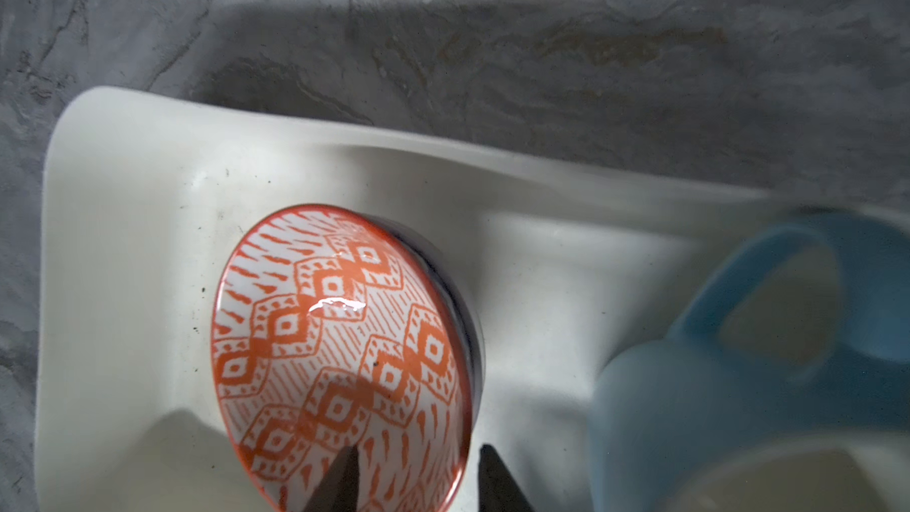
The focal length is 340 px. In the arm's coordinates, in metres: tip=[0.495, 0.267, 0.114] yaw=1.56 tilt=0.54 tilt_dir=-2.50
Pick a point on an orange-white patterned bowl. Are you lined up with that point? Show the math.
Orange-white patterned bowl: at (348, 360)
Where the gripper would land: (448, 406)
Error right in the image ≈ -0.050 m
Error up in the image ≈ 0.009 m
Image right, in the arm's axes = (cos(yaw), sin(yaw)) = (cos(1.56), sin(1.56)) = (0.011, 1.000)
Image up, in the arm's axes = (-sin(yaw), cos(yaw)) = (-1.000, 0.011)
Move = error right × image right + error up × image up = -0.050 × (0.011, 1.000) + 0.009 × (-1.000, 0.011) = (-0.010, -0.050) m
New position = tip + move = (0.495, 0.267) + (-0.010, -0.050) = (0.485, 0.217) m
Distance to move = √((-0.010)² + (-0.050)²) = 0.051 m
Lined up (within 0.02 m)? 0.051 ≥ 0.02, so no
